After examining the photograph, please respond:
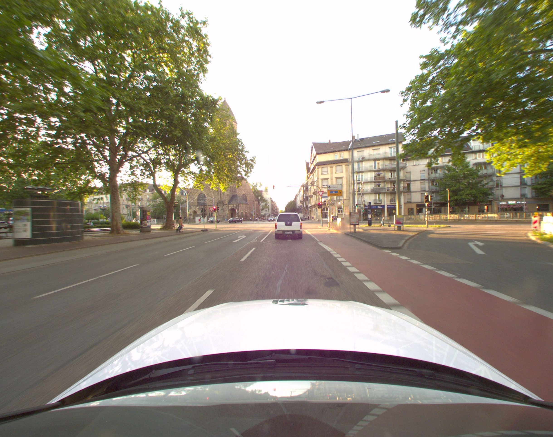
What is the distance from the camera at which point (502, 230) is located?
16.6 m

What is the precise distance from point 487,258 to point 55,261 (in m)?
16.8

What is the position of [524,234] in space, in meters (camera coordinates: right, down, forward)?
(17.13, 1.07, 14.33)

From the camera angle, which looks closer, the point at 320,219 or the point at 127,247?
the point at 127,247

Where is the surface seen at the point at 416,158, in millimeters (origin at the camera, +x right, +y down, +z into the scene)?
(8467, -3551, 12797)

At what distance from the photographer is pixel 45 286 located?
5.68 m

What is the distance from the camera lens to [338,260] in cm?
721

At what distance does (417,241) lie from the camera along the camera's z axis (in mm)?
11329

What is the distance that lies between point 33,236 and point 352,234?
62.6 ft

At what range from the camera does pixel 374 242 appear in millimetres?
10721

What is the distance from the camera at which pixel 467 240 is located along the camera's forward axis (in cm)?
1166

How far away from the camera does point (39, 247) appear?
44.2ft

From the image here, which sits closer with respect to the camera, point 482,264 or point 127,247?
point 482,264

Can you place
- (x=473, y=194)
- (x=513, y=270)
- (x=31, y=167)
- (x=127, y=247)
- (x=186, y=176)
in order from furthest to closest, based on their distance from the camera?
1. (x=473, y=194)
2. (x=186, y=176)
3. (x=31, y=167)
4. (x=127, y=247)
5. (x=513, y=270)

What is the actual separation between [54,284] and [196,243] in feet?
26.5

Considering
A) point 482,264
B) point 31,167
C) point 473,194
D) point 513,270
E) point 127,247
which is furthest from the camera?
point 473,194

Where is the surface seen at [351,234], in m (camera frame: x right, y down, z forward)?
(5.19, 1.07, 14.98)

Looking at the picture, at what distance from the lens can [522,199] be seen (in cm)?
4409

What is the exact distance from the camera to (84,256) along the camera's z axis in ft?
35.7

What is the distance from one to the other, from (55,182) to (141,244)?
16283mm

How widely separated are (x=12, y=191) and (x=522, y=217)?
294ft

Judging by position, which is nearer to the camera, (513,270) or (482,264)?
(513,270)

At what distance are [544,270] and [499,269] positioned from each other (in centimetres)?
102
